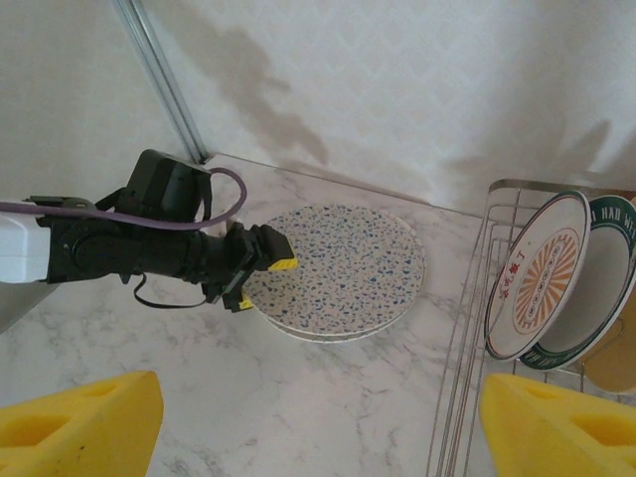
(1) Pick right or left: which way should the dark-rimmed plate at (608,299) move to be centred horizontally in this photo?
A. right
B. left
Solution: B. left
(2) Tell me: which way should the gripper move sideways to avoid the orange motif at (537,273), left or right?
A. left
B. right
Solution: A. left
